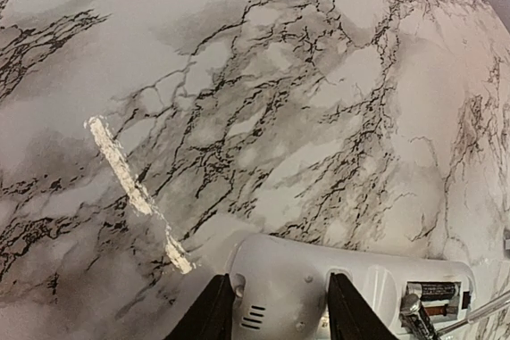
In the gripper frame, what's the up/down move from the current aim to the battery at (415, 318)? No need to be exact. Use a full sentence. Answer: In the wrist camera image, the vertical offset of the battery at (415, 318) from the gripper's pointing line is 3cm down.
To center the gripper on the battery at (415, 318), go left or right? Use a full sentence. Answer: Aligning the TCP with the battery at (415, 318) requires a shift to the right.
Camera-to-battery at (415, 318) range? No need to be exact. Use a full sentence. Answer: The battery at (415, 318) sits 10cm from the camera.
